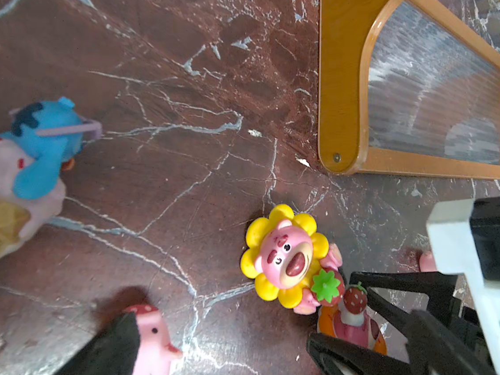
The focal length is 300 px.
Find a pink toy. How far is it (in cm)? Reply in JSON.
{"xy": [158, 353], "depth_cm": 13.7}
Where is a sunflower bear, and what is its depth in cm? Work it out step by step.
Position in the image: (291, 260)
Edges: (255, 288), (326, 239)
Size in pixels = √((326 - 255)² + (288 - 239)²) = 86 px
Actual size ≈ 5.6 cm
Distance = focal length · actual size / size in pixels = 300 · 5.6 / 86 = 19.5 cm
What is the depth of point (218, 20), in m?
0.192
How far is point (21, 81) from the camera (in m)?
0.130
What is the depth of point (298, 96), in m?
0.233
